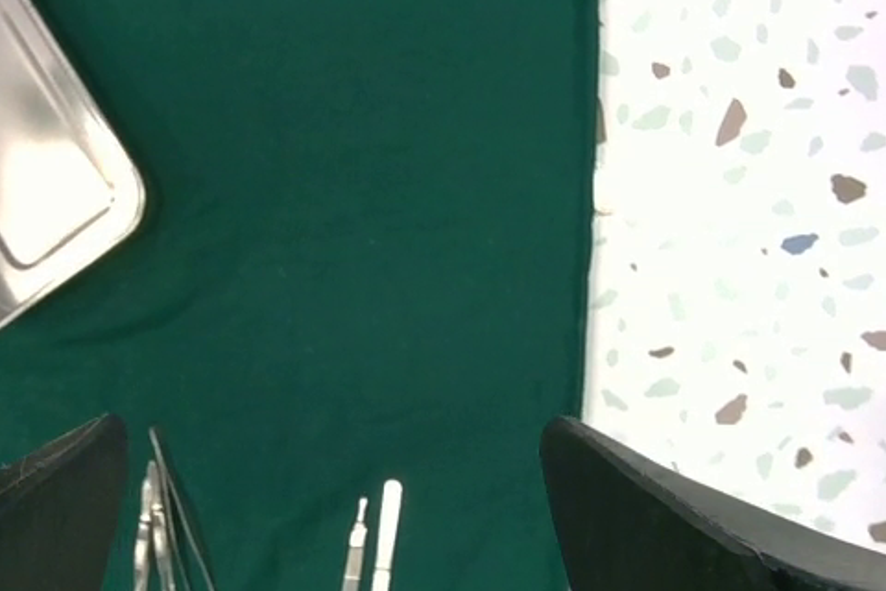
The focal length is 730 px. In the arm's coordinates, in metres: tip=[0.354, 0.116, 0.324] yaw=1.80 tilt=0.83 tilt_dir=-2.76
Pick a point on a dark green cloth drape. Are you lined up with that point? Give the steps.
Dark green cloth drape: at (344, 82)
Spot straight below the gripper: (423, 345)
Offset right in the image ≈ -0.047 m
Offset up in the image ≈ 0.162 m
Image right, in the arm's axes = (cos(yaw), sin(yaw)) = (cos(1.80), sin(1.80)) = (-0.227, 0.974)
Image up, in the arm's axes = (-sin(yaw), cos(yaw)) = (-0.974, -0.227)
Move = offset right · image right + offset up · image up = -0.047 · (-0.227, 0.974) + 0.162 · (-0.974, -0.227) = (-0.147, -0.083) m
Target = tip + move = (0.354, 0.116) + (-0.147, -0.083) = (0.207, 0.033) m
Distance to move = √((-0.147)² + (-0.083)²) = 0.169 m
Lined up (within 0.02 m)? 0.169 ≥ 0.02, so no
